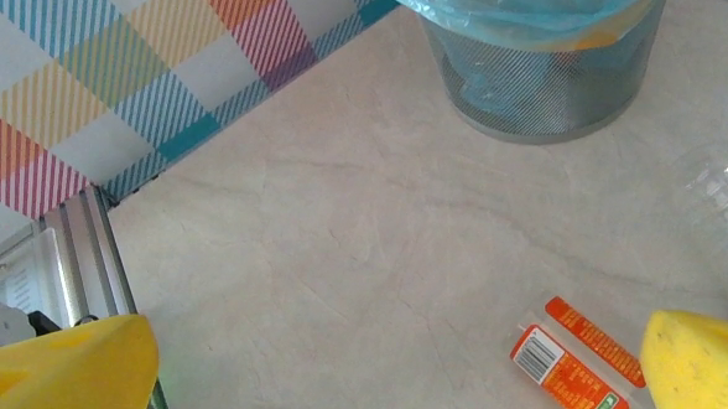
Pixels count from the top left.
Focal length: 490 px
Distance from the jaw tips to the orange-labelled bottle @ 576,371 along the approach axis?
A. 8.2 cm
B. 28.8 cm
C. 4.4 cm
D. 15.4 cm
Answer:
D. 15.4 cm
What lateral and vertical jog brings the TCP onto the line toward the orange-labelled bottle @ 576,371?
A. left 11.9 cm, down 19.4 cm
B. left 11.9 cm, up 19.4 cm
C. right 11.9 cm, up 19.4 cm
D. right 11.9 cm, down 19.4 cm
Answer:
D. right 11.9 cm, down 19.4 cm
